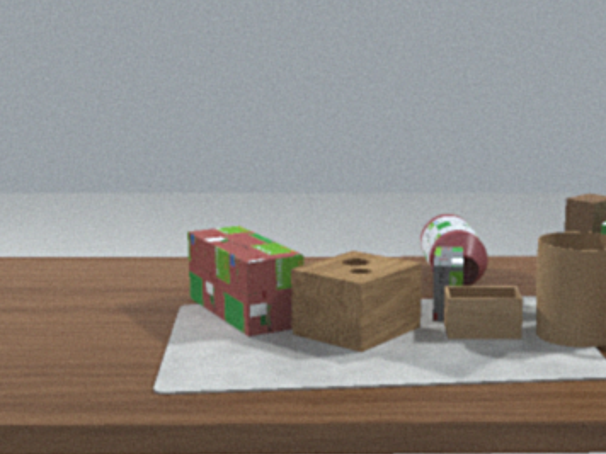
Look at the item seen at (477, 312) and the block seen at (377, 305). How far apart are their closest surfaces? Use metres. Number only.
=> 0.024
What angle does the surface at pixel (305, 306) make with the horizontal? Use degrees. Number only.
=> 90
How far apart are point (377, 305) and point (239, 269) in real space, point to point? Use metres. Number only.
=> 0.139
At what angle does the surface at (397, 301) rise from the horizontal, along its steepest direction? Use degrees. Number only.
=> 90
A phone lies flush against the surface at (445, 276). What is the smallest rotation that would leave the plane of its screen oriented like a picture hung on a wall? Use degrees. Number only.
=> 0
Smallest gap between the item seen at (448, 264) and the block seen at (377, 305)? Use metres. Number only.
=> 0.022
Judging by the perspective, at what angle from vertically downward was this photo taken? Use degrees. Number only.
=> 78
